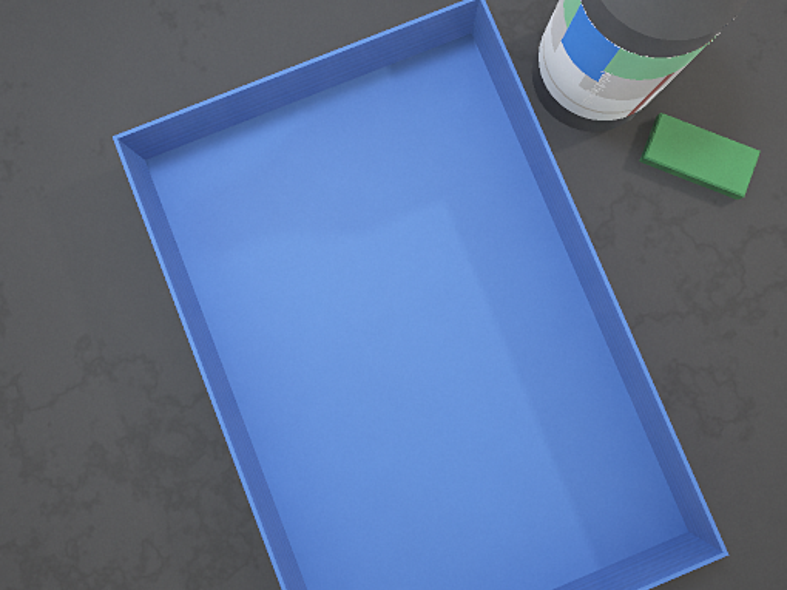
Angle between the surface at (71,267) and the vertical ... 90 deg
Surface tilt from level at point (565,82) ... 90 deg
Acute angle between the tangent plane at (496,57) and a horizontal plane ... 89 deg
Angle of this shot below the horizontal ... 85 deg
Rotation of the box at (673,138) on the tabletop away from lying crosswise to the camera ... 22 deg
